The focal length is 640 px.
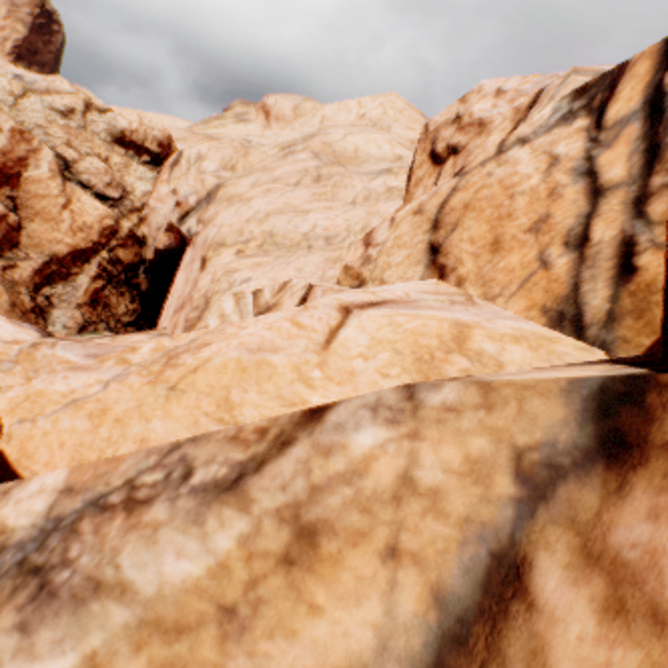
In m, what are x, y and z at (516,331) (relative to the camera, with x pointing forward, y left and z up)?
(10.56, -3.06, 0.05)

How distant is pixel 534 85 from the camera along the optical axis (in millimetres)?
17880

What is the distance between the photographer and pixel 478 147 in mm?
17559

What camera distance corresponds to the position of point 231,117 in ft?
173

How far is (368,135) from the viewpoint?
2577 cm

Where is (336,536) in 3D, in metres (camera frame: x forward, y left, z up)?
(4.03, -0.02, -1.25)

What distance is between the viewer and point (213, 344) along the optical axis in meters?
12.2

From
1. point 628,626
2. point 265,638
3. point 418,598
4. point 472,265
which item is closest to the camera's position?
point 628,626

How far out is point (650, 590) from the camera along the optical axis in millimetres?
2753

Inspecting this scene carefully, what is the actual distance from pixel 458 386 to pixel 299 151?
21.9m

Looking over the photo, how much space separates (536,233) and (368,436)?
886cm

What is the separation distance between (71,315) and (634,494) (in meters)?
27.0

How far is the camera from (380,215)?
67.8 ft

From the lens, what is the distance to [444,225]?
47.8ft

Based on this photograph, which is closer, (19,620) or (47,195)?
(19,620)

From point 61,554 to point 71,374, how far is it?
9196mm

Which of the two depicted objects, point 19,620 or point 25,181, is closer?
point 19,620

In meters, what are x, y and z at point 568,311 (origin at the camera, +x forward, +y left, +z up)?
(10.57, -3.95, 0.39)

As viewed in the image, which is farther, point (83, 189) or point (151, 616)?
point (83, 189)

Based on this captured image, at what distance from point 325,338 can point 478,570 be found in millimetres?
7776

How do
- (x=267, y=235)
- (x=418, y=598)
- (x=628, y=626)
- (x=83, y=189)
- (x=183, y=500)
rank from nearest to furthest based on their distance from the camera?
(x=628, y=626), (x=418, y=598), (x=183, y=500), (x=267, y=235), (x=83, y=189)

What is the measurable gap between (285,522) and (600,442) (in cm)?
197

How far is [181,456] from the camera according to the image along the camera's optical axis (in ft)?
16.0
